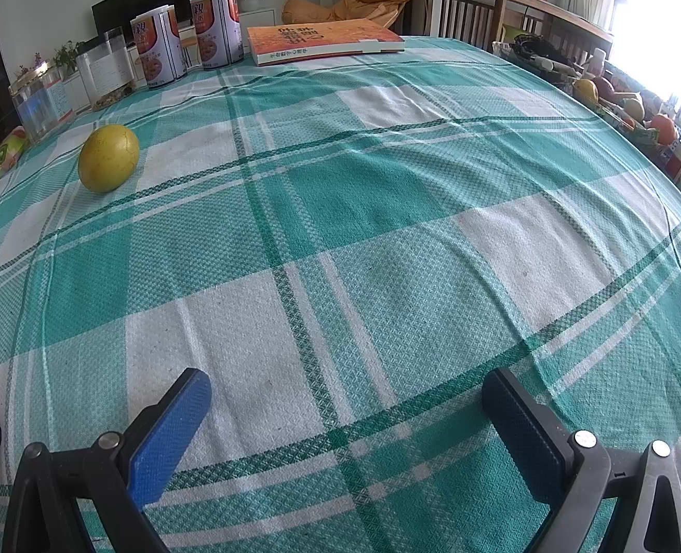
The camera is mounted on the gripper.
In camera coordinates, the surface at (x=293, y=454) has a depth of 9.5 cm.
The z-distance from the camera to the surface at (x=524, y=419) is 7.3 cm.
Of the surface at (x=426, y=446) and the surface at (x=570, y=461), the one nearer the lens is the surface at (x=570, y=461).
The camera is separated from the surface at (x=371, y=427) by 10.0 cm.
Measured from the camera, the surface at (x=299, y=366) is 11.4 cm away.
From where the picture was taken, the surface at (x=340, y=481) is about 8.9 cm away.
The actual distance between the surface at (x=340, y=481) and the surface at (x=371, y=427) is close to 2.2 cm.
